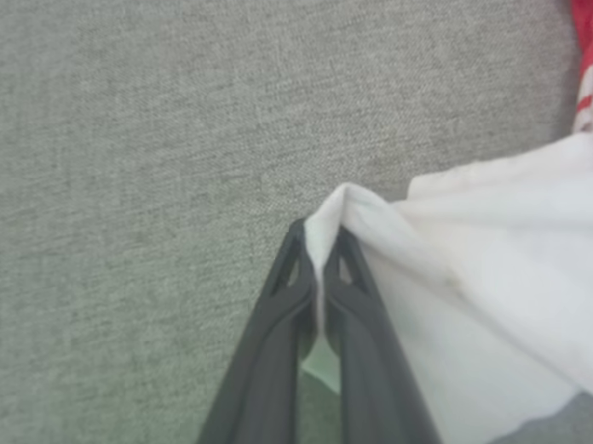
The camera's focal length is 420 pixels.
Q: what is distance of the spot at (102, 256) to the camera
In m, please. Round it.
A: 0.12 m
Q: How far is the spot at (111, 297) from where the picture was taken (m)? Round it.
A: 0.12 m
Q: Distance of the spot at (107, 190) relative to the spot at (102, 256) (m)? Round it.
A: 0.02 m
